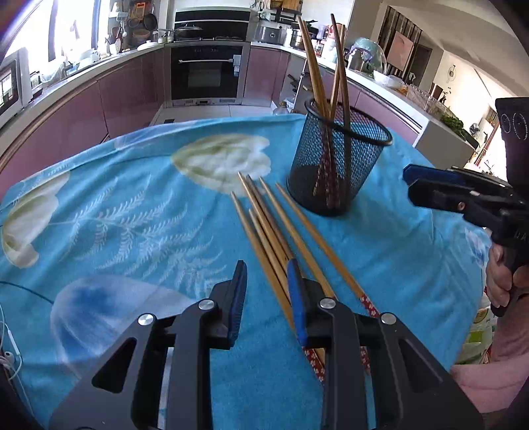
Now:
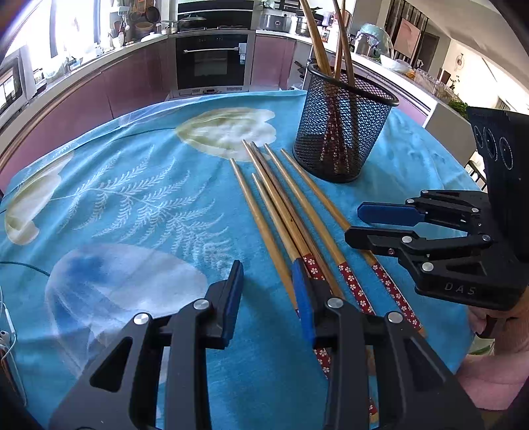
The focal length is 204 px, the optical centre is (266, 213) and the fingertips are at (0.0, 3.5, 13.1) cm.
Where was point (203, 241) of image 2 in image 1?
[204, 278]
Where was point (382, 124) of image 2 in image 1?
[374, 161]
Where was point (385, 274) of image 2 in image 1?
[371, 305]
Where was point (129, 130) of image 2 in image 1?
[125, 154]
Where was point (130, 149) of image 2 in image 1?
[127, 177]
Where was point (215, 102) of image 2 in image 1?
[210, 127]
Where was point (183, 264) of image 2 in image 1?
[187, 299]
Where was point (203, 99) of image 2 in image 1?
[199, 124]
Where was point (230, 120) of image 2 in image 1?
[226, 148]
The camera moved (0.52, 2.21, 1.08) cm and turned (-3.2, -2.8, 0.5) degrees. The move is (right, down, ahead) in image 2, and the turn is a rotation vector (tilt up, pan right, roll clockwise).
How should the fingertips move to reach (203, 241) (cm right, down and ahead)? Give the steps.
Same point in image 1: (204, 278)
Lens distortion: too large to triangulate
Depth ≈ 14.0 cm
Right of the camera ≈ -4.5 cm
Down from the camera ≈ 2.0 cm
From the fingertips = (right, down, depth) - fingertips = (-4.5, 2.0, 14.0) - (0.0, 3.5, 13.1) = (-4.5, -1.5, 0.9) cm
Between the fingers? maybe
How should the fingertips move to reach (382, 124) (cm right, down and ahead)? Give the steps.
Same point in image 1: (374, 161)
Lens distortion: too large to triangulate
Depth ≈ 15.0 cm
Right of the camera ≈ 10.5 cm
Down from the camera ≈ -8.1 cm
From the fingertips = (right, down, depth) - fingertips = (10.5, -8.1, 15.0) - (0.0, 3.5, 13.1) = (10.5, -11.6, 1.9) cm
Between the fingers? no
